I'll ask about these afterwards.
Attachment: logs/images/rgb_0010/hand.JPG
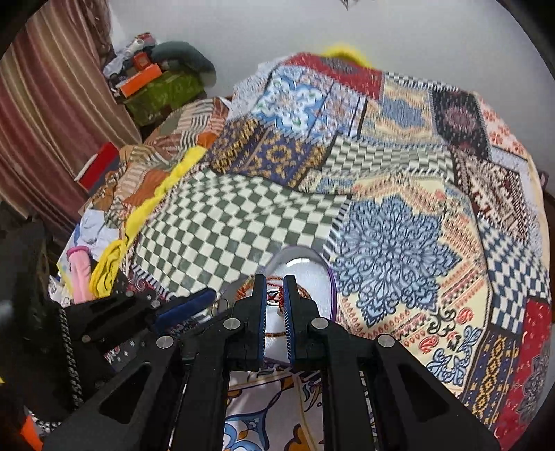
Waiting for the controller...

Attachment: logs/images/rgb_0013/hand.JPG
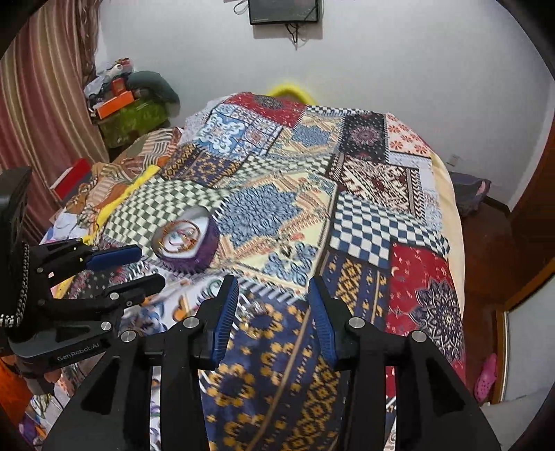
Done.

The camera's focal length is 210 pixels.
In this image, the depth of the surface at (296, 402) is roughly 12.9 cm.
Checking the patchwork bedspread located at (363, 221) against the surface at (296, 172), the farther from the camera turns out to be the surface at (296, 172).
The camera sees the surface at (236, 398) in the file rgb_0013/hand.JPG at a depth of 13.4 cm.
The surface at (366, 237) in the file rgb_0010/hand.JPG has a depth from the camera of 19.0 cm.
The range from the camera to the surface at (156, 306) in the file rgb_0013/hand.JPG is 21.1 cm.
